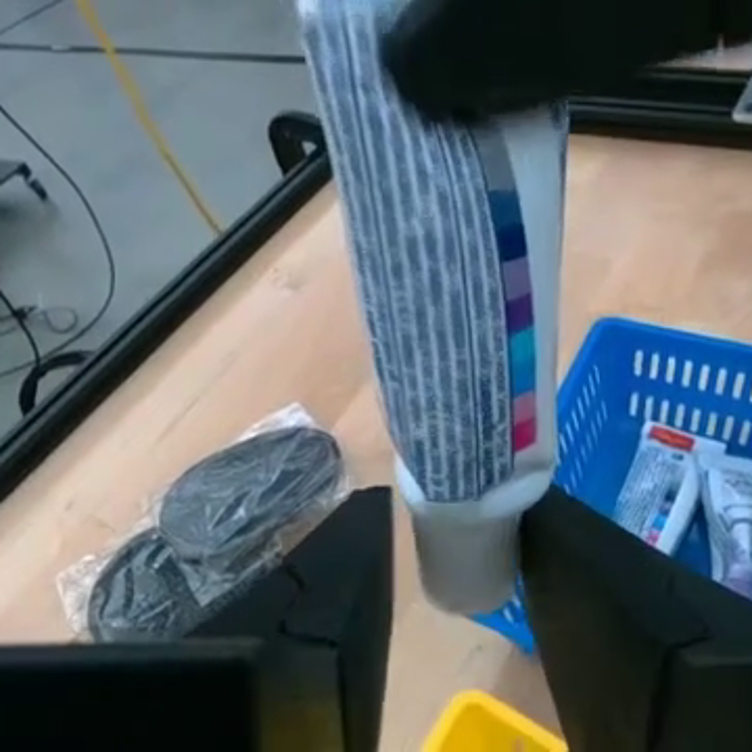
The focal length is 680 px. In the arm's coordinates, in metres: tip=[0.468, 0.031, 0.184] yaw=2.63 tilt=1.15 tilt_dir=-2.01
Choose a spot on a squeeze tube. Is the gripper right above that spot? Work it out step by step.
Squeeze tube: pixel (433, 314)
Going straight down, the gripper lands at: (450, 500)
Error right in the image ≈ 0.002 m
Error up in the image ≈ -0.004 m
Image right, in the arm's axes = (cos(yaw), sin(yaw)) = (cos(2.63), sin(2.63)) = (-0.872, 0.490)
Image up, in the arm's axes = (-sin(yaw), cos(yaw)) = (-0.490, -0.872)
Move = error right × image right + error up × image up = 0.002 × (-0.872, 0.490) + (-0.004) × (-0.490, -0.872) = (0.000, 0.004) m
Goal = tip + move = (0.468, 0.031) + (0.000, 0.004) = (0.468, 0.035) m
Length of the move = √(0.000² + 0.004²) = 0.004 m
Lined up (within 0.02 m)? 0.004 < 0.02, so yes
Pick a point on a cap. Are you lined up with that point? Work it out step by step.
Cap: pixel (460, 548)
Going straight down, the gripper lands at: (450, 500)
Error right in the image ≈ 0.002 m
Error up in the image ≈ -0.013 m
Image right, in the arm's axes = (cos(yaw), sin(yaw)) = (cos(2.63), sin(2.63)) = (-0.872, 0.490)
Image up, in the arm's axes = (-sin(yaw), cos(yaw)) = (-0.490, -0.872)
Move = error right × image right + error up × image up = 0.002 × (-0.872, 0.490) + (-0.013) × (-0.490, -0.872) = (0.005, 0.012) m
Goal = tip + move = (0.468, 0.031) + (0.005, 0.012) = (0.473, 0.043) m
Length of the move = √(0.005² + 0.012²) = 0.013 m
Lined up (within 0.02 m)? 0.013 < 0.02, so yes
